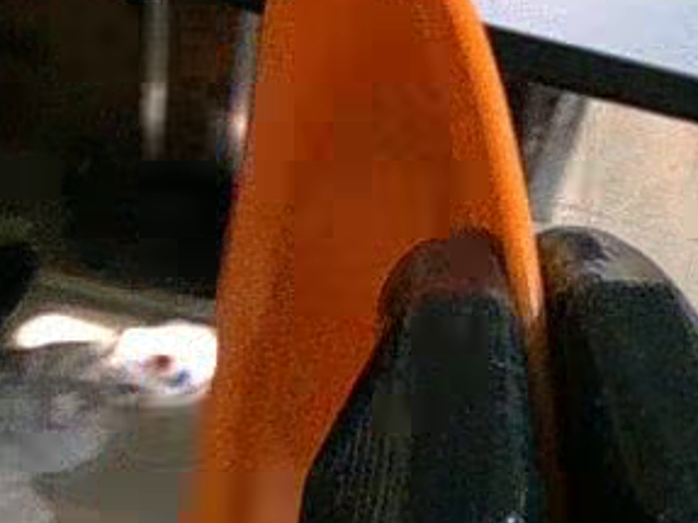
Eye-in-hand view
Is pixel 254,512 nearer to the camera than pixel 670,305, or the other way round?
pixel 670,305
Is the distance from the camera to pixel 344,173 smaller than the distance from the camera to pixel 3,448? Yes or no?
yes
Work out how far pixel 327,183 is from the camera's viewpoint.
182 millimeters
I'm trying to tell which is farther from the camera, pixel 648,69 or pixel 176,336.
pixel 176,336
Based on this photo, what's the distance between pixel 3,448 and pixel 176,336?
235 millimeters
